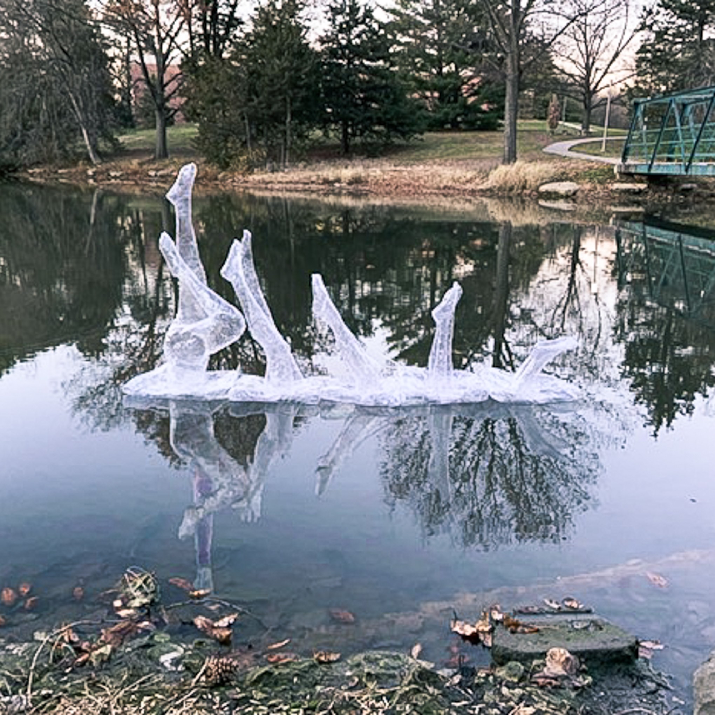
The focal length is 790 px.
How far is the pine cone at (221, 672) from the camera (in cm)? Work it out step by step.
Edge pixels: (203, 670), (238, 670)
Actual size ≈ 13.8 cm
Size in pixels = 238 − 203 = 35 px
Distance from the camera = focal length × actual size ÷ size in pixels = 790 × 13.8 ÷ 35 = 311.5 cm
